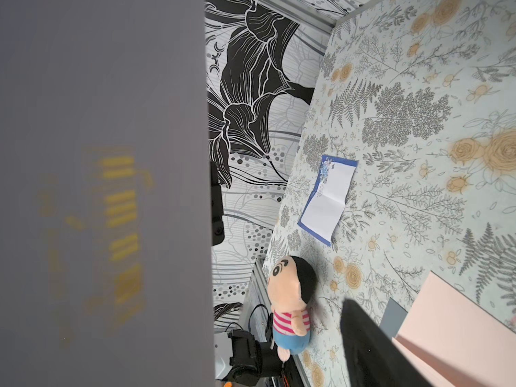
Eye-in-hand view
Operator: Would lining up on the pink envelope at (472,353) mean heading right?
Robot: Yes.
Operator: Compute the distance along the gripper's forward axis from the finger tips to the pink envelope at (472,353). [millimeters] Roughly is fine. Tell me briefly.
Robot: Approximately 76mm.
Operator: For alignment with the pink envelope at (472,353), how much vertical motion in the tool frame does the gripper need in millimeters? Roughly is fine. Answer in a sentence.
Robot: I'd say 164mm down.
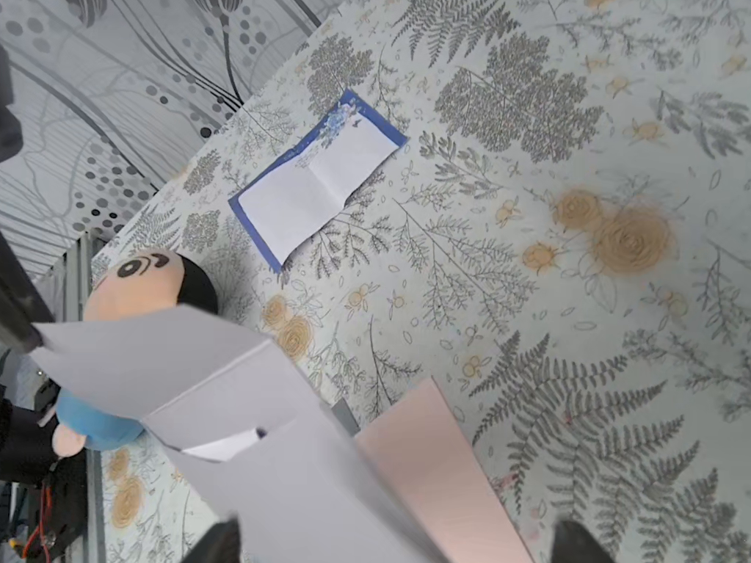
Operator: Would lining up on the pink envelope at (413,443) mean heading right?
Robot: Yes.
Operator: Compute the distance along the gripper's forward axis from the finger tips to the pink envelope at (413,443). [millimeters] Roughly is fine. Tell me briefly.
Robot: Approximately 176mm.
